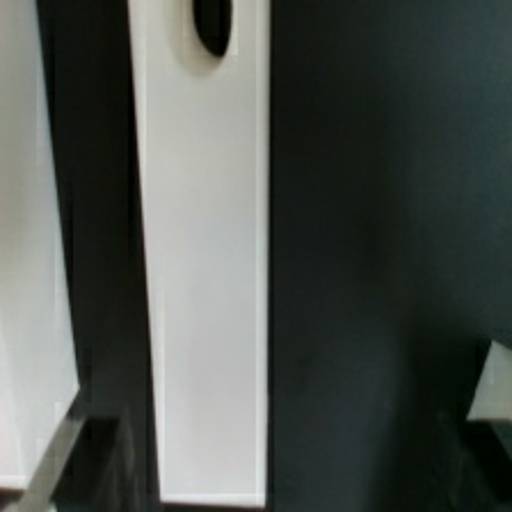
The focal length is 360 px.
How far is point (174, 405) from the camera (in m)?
0.099
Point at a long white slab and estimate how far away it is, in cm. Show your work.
Location: (202, 275)
Opposite edges: (145, 253), (266, 253)
Apparent span = 266 - 145 = 121 px
Real span ≈ 3.1 cm
Depth = focal length × real span / apparent span = 360 × 3.1 / 121 = 9.2 cm
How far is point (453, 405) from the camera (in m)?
0.129
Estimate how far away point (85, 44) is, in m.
0.111
